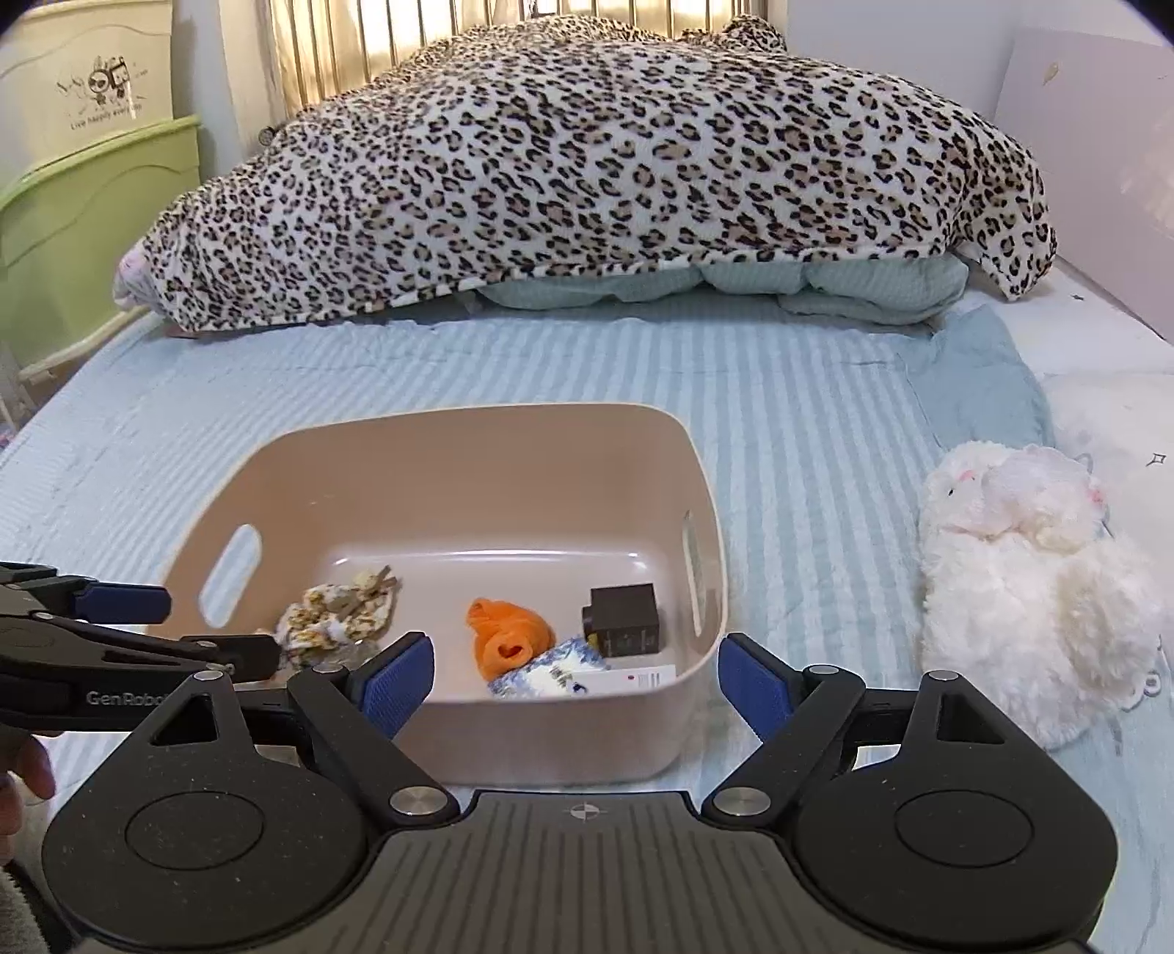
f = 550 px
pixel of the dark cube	(624, 621)
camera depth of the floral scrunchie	332 millimeters
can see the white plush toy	yes
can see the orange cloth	yes
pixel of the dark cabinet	no dark cabinet in this image
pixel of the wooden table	no wooden table in view
